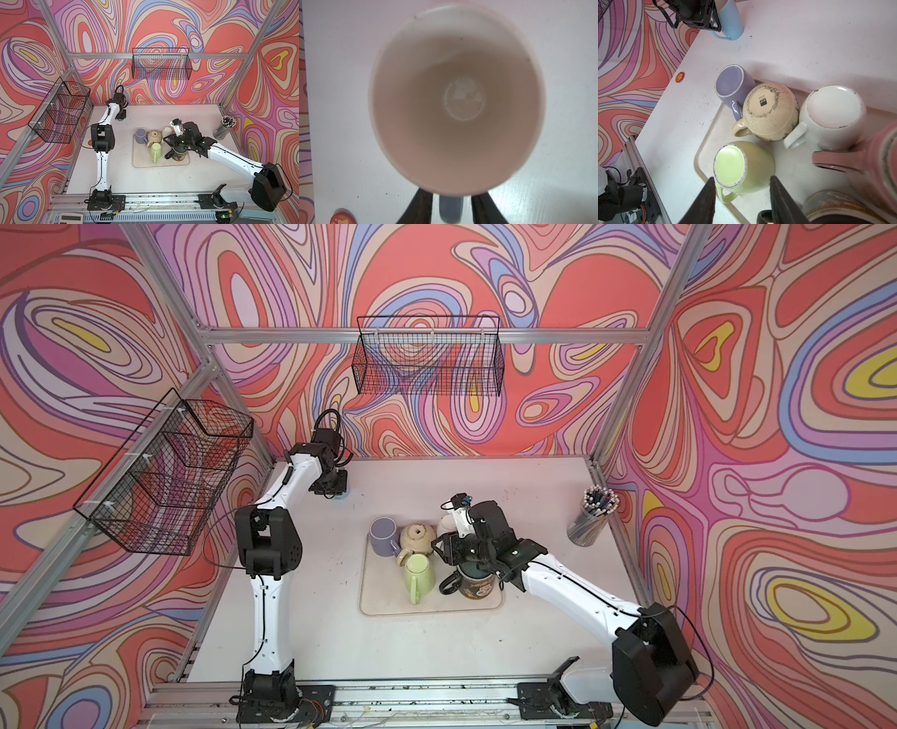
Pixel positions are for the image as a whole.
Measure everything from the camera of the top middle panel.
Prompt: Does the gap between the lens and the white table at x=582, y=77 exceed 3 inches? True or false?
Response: True

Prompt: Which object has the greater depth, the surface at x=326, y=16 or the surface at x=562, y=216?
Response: The surface at x=326, y=16

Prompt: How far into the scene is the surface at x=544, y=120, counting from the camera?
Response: About 5.6 inches

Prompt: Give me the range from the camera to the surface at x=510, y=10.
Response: About 5.4 inches

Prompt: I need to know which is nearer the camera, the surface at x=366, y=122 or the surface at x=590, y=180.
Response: The surface at x=590, y=180

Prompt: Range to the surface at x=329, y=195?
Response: About 8.9 inches

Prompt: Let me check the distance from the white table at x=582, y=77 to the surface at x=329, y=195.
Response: About 15.8 inches

